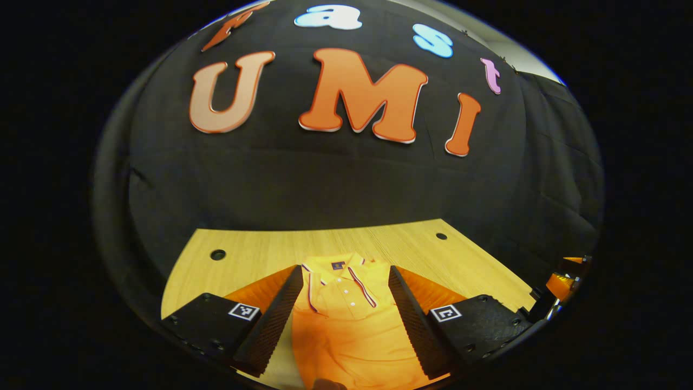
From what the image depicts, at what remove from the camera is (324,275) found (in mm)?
406

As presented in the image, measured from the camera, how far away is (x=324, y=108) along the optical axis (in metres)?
0.437

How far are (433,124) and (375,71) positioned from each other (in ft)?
0.996

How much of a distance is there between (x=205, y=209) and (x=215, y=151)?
0.817 feet

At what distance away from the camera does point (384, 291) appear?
36.4cm

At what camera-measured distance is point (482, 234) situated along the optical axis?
0.777 meters

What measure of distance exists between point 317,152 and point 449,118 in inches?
21.11

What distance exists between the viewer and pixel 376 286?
38.1 cm

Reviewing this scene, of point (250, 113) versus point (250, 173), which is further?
point (250, 173)

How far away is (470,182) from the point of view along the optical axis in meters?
0.759

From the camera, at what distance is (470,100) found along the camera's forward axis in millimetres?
494

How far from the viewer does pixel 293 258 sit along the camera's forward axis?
0.464 meters

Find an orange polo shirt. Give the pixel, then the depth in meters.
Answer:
(346, 319), 0.280 meters

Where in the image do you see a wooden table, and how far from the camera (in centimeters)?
(249, 249), 46.0 centimeters

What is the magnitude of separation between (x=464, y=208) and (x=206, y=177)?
1.252m

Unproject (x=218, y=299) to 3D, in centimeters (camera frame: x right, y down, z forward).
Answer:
(-7.9, 7.1, 6.6)

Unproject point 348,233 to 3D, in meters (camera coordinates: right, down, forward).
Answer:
(0.008, 0.148, 0.641)

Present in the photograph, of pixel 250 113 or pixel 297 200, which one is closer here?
pixel 250 113

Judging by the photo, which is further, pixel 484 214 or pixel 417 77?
pixel 484 214
